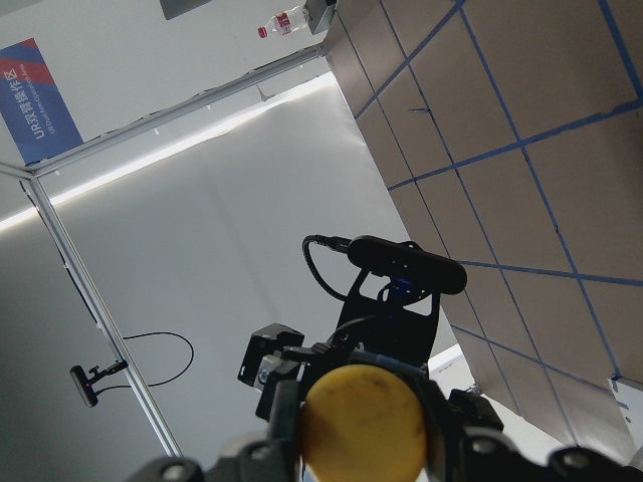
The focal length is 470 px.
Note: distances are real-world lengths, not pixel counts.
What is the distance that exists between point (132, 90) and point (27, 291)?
3.735 ft

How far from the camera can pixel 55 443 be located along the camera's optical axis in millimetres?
2280

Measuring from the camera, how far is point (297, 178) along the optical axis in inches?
91.86

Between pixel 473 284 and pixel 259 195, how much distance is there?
138.3 cm

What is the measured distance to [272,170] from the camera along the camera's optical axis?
2319mm

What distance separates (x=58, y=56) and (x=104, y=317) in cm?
174.6

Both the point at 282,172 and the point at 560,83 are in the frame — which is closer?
the point at 560,83

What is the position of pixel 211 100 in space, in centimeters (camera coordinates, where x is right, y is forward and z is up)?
(-34.0, 141.8, 42.6)

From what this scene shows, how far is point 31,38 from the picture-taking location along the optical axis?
2.400m

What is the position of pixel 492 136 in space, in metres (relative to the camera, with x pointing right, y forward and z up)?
(0.293, 0.810, 0.182)

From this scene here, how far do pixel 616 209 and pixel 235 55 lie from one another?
2280 millimetres

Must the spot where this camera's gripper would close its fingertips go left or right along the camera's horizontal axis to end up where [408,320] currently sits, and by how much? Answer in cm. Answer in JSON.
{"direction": "right", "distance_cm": 4.4}

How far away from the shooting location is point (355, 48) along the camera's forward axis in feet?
3.865

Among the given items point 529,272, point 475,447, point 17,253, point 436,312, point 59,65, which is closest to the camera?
point 475,447

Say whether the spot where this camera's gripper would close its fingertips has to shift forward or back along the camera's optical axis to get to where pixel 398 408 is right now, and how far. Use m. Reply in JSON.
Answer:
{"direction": "back", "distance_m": 0.027}

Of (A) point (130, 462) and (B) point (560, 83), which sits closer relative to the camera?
(B) point (560, 83)

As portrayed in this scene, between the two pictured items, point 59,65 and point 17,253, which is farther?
point 59,65

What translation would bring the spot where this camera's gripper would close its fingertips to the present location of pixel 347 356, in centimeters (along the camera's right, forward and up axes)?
(0.0, 7.0, 0.0)

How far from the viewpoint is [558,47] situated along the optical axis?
0.591 metres

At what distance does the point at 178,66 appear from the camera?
2.483m

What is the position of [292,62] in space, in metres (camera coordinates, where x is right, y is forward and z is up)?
(-0.095, 1.445, 0.552)

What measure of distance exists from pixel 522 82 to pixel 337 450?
0.683m

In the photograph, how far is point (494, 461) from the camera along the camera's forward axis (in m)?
0.106

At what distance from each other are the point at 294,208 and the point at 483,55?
1.662 meters

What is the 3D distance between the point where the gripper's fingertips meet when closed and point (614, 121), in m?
0.564

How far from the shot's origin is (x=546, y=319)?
36.58 inches

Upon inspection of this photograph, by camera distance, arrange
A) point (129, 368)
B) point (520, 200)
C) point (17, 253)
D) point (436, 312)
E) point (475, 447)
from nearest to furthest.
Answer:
1. point (475, 447)
2. point (436, 312)
3. point (520, 200)
4. point (129, 368)
5. point (17, 253)
